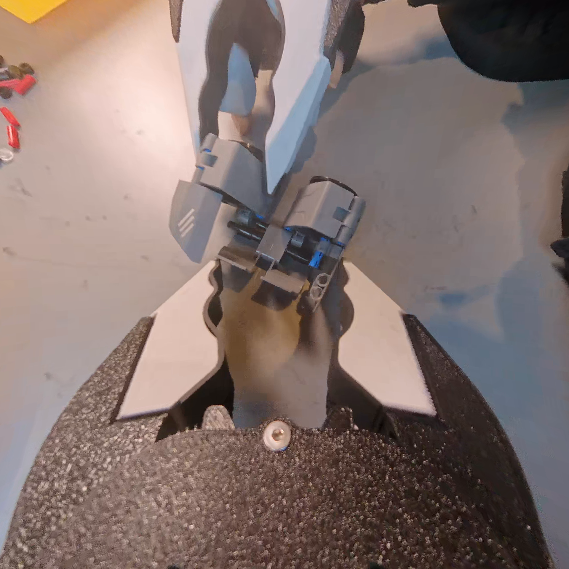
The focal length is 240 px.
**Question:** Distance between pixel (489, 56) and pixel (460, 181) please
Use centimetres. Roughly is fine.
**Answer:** 12 cm

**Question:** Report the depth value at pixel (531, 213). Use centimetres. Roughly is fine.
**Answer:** 18 cm

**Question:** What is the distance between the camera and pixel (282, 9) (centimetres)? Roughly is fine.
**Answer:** 10 cm

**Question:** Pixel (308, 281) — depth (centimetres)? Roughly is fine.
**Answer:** 15 cm

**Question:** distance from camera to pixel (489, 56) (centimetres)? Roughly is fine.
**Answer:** 20 cm

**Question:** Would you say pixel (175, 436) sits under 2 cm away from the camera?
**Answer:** no

